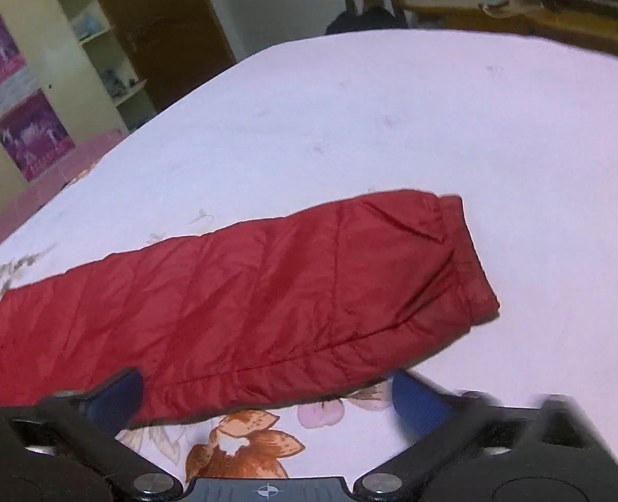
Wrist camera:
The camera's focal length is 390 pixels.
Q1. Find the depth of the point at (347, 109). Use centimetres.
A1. 37.8 cm

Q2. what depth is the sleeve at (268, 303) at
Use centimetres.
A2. 20.9 cm

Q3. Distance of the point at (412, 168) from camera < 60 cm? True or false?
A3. true

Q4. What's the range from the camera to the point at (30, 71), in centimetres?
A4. 166.4 cm

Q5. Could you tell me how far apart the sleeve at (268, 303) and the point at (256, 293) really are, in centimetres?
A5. 1.3 cm

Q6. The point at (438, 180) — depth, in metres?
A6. 0.253 m

